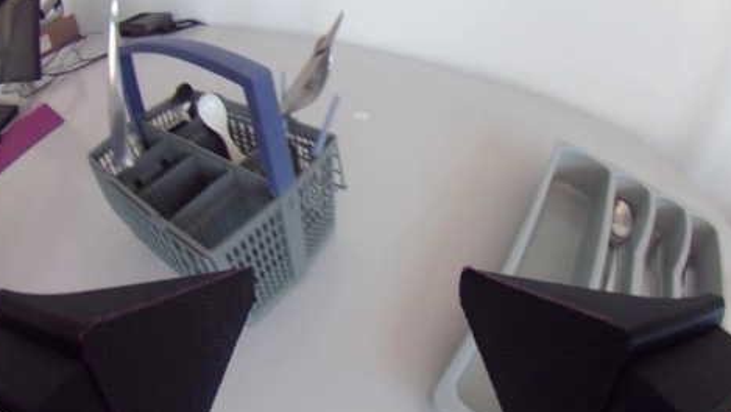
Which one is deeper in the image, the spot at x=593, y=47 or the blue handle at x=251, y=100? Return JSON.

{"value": "spot at x=593, y=47"}

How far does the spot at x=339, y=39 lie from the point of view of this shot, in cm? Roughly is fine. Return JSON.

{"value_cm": 79}

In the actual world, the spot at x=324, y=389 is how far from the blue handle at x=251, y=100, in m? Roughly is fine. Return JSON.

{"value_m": 0.22}

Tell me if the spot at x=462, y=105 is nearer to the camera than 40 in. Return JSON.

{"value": true}

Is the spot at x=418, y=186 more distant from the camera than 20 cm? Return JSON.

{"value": true}

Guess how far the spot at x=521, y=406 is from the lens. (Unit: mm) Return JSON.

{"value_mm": 68}

